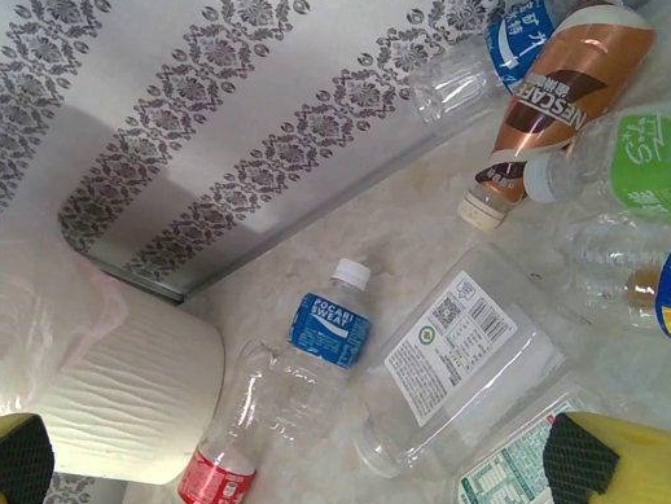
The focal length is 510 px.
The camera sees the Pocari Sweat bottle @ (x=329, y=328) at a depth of 0.423 meters.
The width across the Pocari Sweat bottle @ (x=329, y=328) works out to 0.059 meters.
